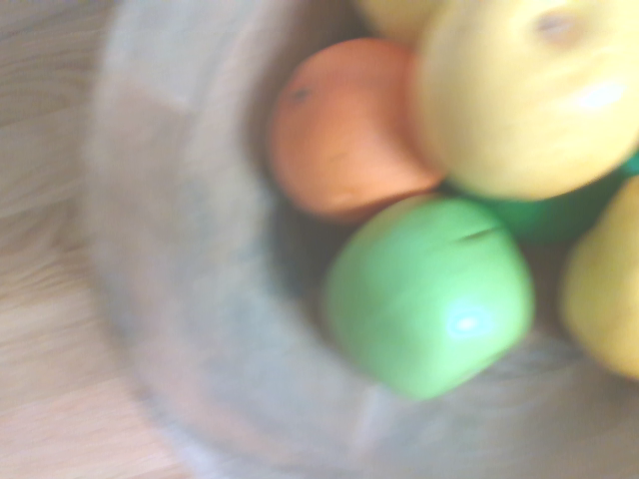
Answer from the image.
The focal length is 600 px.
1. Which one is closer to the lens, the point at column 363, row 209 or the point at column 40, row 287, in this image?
the point at column 363, row 209
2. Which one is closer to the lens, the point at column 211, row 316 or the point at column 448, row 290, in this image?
the point at column 448, row 290
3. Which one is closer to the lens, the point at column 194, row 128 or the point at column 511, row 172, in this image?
the point at column 511, row 172
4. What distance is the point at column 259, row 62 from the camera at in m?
around 0.268 m
